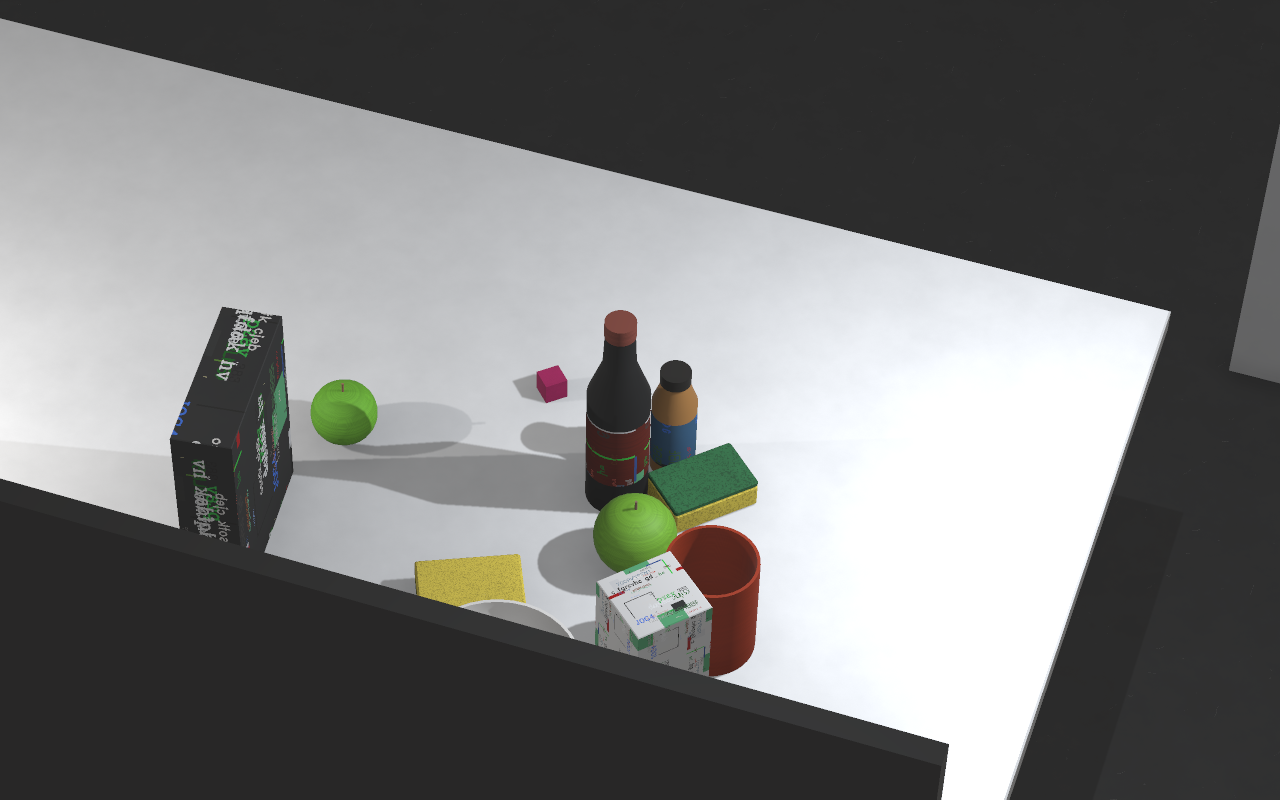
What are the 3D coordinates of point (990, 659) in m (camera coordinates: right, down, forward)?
(0.322, 0.238, 3.247)

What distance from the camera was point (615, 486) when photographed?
3329 mm

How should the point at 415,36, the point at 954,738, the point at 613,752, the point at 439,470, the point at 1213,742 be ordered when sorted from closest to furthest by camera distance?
the point at 613,752
the point at 954,738
the point at 439,470
the point at 1213,742
the point at 415,36

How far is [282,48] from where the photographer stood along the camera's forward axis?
5.234 metres

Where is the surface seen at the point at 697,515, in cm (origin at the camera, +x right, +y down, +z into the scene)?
(5.4, 10.9, 333.8)

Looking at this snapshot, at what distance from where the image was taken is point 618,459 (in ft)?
10.831

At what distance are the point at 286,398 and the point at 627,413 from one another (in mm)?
323

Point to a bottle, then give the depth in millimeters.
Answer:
(673, 416), 3327 millimeters

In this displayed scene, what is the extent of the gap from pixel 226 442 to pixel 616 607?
1.280 feet

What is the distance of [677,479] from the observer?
131.84 inches

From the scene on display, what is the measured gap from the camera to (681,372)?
331.3 centimetres

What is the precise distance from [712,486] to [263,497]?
16.65 inches

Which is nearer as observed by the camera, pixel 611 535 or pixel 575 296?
pixel 611 535

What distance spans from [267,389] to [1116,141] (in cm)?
220.4

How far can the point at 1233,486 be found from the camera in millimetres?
4676

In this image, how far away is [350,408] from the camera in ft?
11.060

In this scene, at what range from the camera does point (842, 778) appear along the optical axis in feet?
8.094

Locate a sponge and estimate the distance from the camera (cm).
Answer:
[704, 486], 334.3 cm

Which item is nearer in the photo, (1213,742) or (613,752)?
(613,752)
